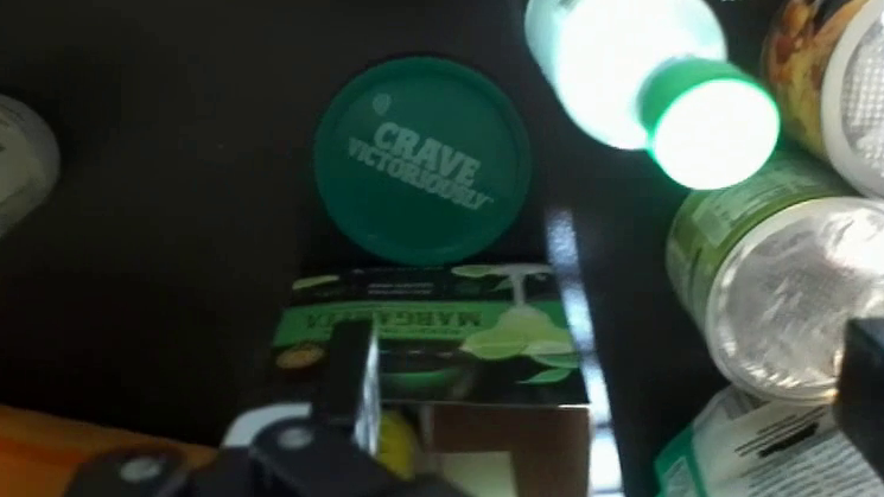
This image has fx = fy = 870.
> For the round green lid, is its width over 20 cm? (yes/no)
No.
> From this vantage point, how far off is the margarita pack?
Approx. 30.8 cm.
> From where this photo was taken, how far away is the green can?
Approx. 32.2 cm.
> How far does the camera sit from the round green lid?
Approx. 35.1 cm.
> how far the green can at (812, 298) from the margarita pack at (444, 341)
Approx. 13.7 cm.
